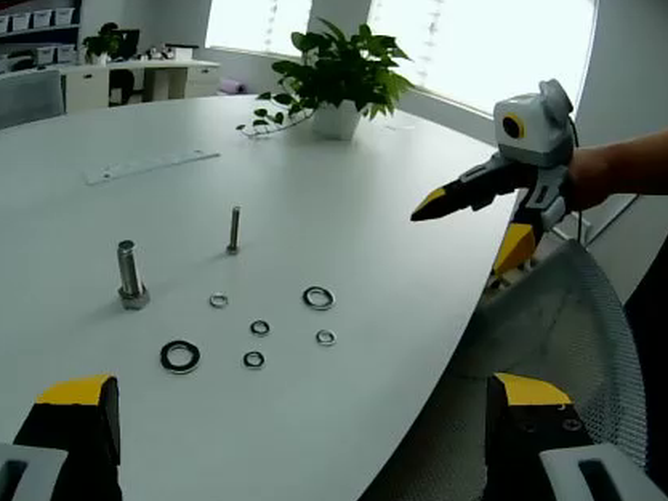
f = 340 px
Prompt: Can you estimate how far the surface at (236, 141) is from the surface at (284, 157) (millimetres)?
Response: Just about 142 mm.

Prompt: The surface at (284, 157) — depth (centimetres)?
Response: 70.5 cm.

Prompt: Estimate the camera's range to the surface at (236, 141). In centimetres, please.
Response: I'd estimate 74.7 cm.

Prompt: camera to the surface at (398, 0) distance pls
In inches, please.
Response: Looks like 81.6 in.

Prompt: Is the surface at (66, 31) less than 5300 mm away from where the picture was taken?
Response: yep

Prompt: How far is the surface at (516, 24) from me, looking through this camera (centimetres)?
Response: That's 170.0 cm.

